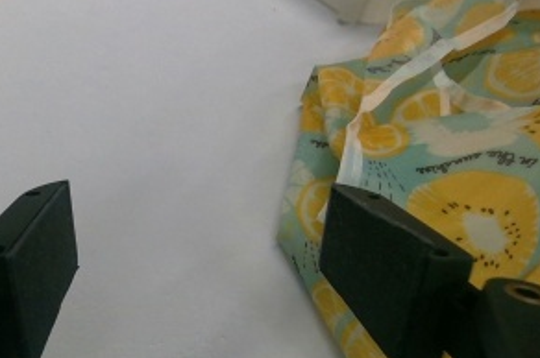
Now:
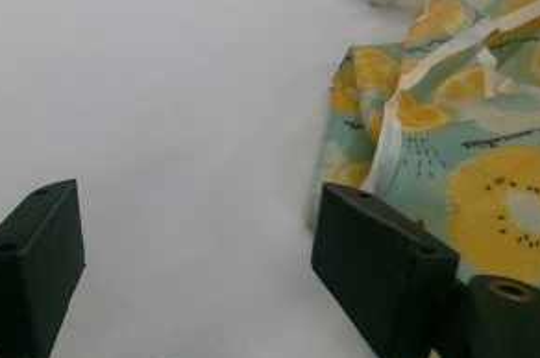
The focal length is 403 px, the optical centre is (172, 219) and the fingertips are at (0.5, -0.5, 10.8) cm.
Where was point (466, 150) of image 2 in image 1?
[421, 175]
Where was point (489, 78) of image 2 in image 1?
[444, 99]
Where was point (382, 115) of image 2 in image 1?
[344, 134]
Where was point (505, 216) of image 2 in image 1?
[463, 238]
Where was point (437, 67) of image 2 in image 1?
[397, 89]
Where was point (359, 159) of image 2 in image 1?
[324, 177]
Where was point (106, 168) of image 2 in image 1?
[83, 190]
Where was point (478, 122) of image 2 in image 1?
[430, 146]
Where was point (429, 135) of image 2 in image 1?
[387, 159]
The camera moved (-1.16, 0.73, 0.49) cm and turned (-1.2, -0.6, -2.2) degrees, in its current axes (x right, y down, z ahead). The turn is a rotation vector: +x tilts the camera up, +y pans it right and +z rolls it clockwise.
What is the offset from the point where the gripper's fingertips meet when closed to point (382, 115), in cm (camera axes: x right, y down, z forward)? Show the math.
In image 1: (344, 134)
Lens distortion: small
Without the rotation = (344, 134) rotated by (1.2, 0.6, 2.2) degrees = (353, 132)
Shift in x = 353 - 382 = -29 px
Pixels from centre = 353 - 172 = 181 px
Depth = (focal length · move right - pixels from centre · move ahead) / shift = (403 · (-1.16) - 181 · 0.49) / (-29) = (-467.48 - 88.69) / (-29) = -556.17 / (-29) = 19.2 cm
Right of the camera = (x - centre x) · depth / focal length = (382 - 172) · 19.2 / 403 = 10.0 cm
Down from the camera = (y - centre y) · depth / focal length = (115 - 219) · 19.2 / 403 = -5.0 cm
Offset = (right, down, depth) - fingertips = (10.0, -5.0, 19.2) - (0.5, -0.5, 10.8) = (9.5, -4.5, 8.4) cm
Between the fingers? no
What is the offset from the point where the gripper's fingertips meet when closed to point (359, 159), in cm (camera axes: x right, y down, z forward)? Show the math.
In image 1: (324, 177)
Lens distortion: small
Without the rotation = (324, 177) rotated by (1.2, 0.6, 2.2) degrees = (331, 174)
Shift in x = 331 - 359 = -28 px
Pixels from centre = 331 - 172 = 159 px
Depth = (focal length · move right - pixels from centre · move ahead) / shift = (403 · (-1.16) - 159 · 0.49) / (-28) = (-467.48 - 77.91) / (-28) = -545.39 / (-28) = 19.5 cm
Right of the camera = (x - centre x) · depth / focal length = (359 - 172) · 19.5 / 403 = 9.0 cm
Down from the camera = (y - centre y) · depth / focal length = (159 - 219) · 19.5 / 403 = -2.9 cm
Offset = (right, down, depth) - fingertips = (9.0, -2.9, 19.5) - (0.5, -0.5, 10.8) = (8.5, -2.4, 8.7) cm
Between the fingers? no
